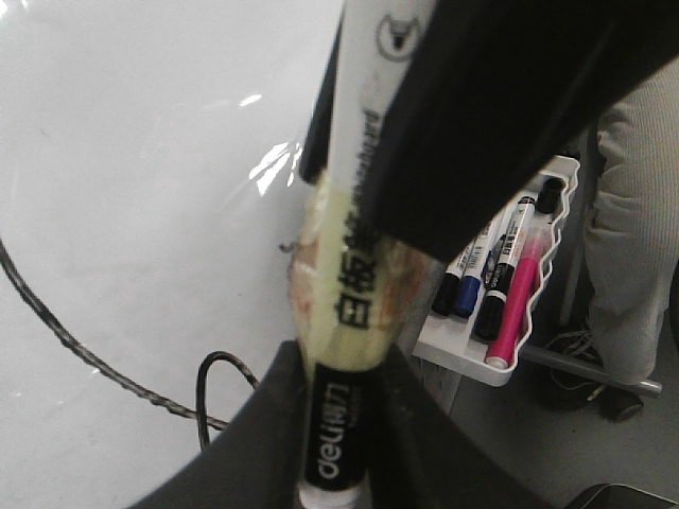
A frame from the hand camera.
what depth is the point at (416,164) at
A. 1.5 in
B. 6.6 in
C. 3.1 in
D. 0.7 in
C
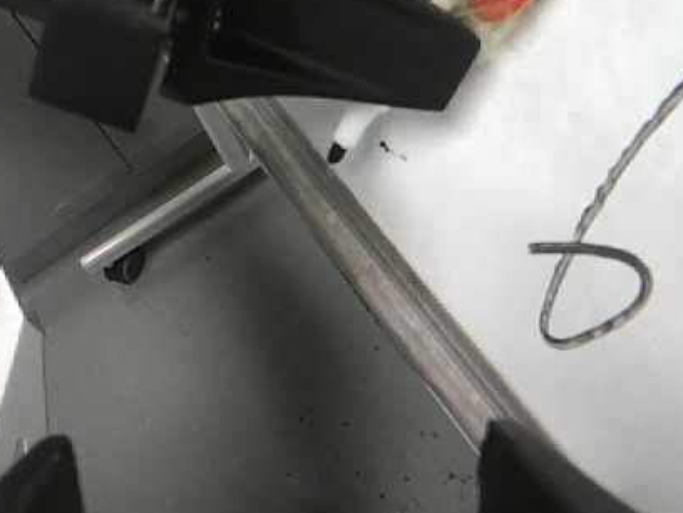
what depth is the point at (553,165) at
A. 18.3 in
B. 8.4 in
B
